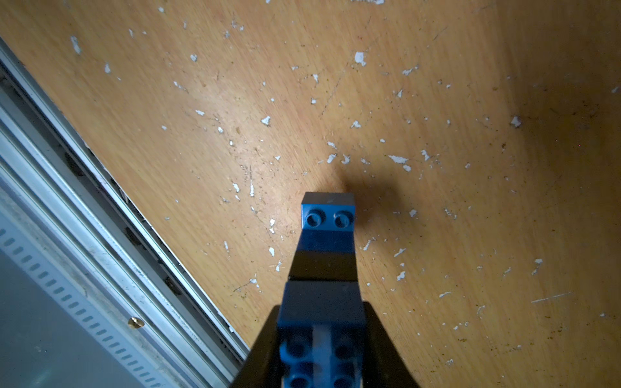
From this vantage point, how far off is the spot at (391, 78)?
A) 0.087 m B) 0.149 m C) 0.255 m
B
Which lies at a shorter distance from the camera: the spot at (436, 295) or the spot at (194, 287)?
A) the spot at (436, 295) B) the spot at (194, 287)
A
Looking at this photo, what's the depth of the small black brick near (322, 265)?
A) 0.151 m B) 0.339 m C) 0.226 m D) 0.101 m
D
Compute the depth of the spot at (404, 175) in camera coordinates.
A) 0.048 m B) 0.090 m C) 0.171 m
C
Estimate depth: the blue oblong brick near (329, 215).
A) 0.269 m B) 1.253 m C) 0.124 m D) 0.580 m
C
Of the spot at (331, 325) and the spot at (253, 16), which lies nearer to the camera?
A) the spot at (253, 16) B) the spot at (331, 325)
B
